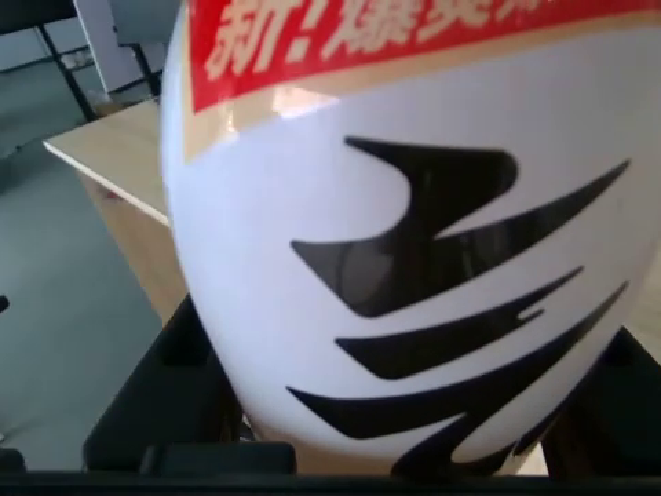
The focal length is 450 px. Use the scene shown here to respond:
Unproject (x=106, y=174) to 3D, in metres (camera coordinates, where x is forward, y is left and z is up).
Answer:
(0.705, 0.341, 0.113)

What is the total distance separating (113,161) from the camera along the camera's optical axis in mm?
752

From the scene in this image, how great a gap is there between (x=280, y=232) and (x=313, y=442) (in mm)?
38

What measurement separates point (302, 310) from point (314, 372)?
1.1 centimetres

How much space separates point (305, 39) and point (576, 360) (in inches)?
2.21

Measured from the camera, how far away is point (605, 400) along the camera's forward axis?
72 millimetres

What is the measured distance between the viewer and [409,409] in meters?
0.06

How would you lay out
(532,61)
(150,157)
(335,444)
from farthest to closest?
(150,157) → (335,444) → (532,61)

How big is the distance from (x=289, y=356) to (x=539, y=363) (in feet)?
0.11

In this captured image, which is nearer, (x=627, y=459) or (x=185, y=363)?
(x=627, y=459)

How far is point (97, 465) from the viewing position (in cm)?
6.5

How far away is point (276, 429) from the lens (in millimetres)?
76

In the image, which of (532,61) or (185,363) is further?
(185,363)

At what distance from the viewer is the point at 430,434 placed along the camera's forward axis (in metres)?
0.07

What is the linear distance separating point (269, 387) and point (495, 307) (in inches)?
1.40

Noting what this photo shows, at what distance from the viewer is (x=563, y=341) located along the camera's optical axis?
0.06 metres

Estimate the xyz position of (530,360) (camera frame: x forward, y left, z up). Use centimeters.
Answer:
(6.0, -2.7, -1.5)

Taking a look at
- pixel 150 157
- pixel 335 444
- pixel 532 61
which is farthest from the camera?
pixel 150 157

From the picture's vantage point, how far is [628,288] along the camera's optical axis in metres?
0.06

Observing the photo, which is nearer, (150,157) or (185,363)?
(185,363)

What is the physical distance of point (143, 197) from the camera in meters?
0.59

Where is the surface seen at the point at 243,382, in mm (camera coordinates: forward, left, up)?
(74, 14, -22)

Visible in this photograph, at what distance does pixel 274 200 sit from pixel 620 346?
0.07 meters
